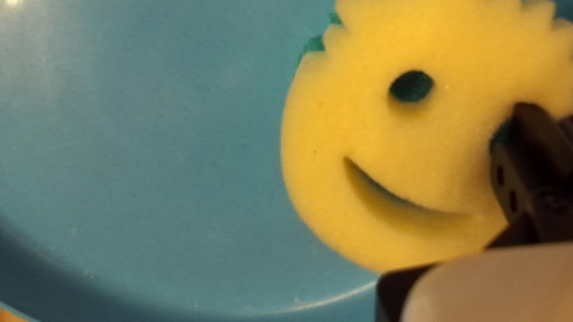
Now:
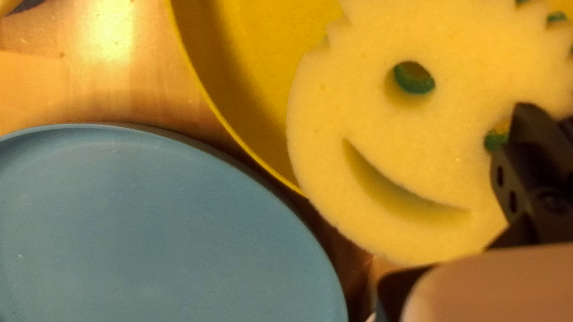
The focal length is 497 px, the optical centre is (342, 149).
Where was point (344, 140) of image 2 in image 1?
moved
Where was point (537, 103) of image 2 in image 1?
moved
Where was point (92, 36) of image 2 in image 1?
out of view
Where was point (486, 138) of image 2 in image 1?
moved
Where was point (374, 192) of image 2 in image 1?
moved
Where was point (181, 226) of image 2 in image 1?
out of view
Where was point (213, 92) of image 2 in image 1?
out of view
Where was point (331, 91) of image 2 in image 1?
moved
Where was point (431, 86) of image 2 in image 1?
moved
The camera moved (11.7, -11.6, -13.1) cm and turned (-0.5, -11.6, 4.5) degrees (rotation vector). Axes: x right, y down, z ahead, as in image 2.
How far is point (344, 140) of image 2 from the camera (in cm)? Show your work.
In image 1: it moved, so can't triangulate
Depth by eye ≈ 15.9 cm
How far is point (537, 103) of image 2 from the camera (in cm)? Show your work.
In image 1: it moved, so can't triangulate
Depth by eye ≈ 14.6 cm
